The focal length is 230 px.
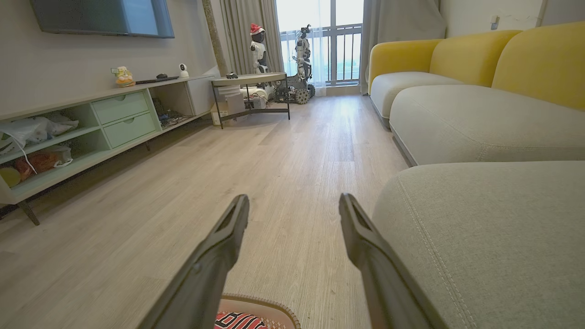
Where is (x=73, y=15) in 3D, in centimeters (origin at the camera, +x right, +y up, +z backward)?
(-148.6, 101.5, -146.0)

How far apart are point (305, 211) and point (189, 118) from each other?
1.658 metres

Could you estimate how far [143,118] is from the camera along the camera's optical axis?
161.2cm

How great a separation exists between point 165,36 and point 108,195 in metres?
1.773

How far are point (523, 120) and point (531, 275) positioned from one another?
2.352 feet

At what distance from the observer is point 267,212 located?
0.995 meters

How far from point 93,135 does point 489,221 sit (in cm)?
186.0

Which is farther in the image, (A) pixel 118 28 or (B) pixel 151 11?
(B) pixel 151 11

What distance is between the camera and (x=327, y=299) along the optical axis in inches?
24.08

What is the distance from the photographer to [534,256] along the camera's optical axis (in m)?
0.250

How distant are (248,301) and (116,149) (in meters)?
1.471

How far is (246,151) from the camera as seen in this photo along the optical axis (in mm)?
1701

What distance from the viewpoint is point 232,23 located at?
3.390m

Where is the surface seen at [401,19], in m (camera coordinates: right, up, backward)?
(1.444, 1.915, -2.959)

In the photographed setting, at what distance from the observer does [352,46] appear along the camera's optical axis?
350.0 cm

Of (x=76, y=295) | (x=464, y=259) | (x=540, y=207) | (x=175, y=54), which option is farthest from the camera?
(x=175, y=54)

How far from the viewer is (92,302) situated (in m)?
0.663

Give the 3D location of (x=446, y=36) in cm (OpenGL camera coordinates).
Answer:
(193.0, 159.8, -277.9)

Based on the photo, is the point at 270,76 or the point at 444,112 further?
the point at 270,76

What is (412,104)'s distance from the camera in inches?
47.14

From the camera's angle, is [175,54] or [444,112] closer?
[444,112]

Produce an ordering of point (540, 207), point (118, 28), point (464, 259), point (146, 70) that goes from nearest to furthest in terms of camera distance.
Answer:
point (464, 259)
point (540, 207)
point (118, 28)
point (146, 70)

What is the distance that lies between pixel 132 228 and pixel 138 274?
0.308 meters
